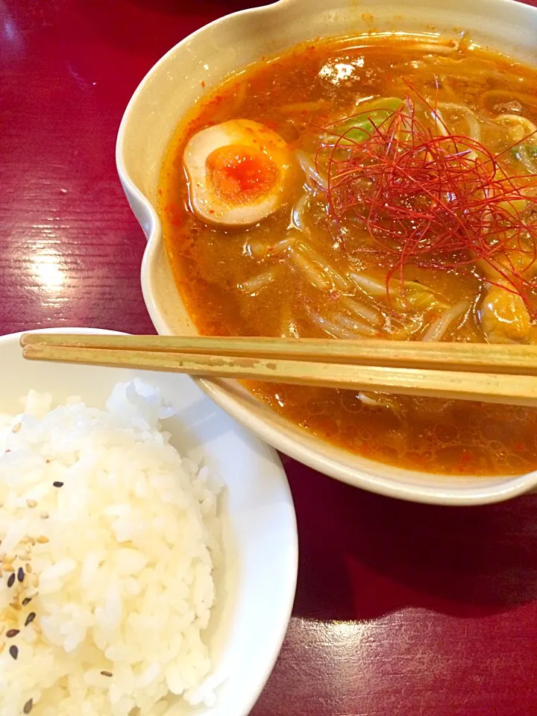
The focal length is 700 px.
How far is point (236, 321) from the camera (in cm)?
28.5
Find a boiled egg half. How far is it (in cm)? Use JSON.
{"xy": [237, 173], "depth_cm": 30.5}
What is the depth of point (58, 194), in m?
0.362
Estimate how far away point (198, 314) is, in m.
0.285
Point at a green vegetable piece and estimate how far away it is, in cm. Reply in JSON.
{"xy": [368, 119], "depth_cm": 32.2}
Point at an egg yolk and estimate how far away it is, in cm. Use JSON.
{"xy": [241, 173], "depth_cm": 30.5}
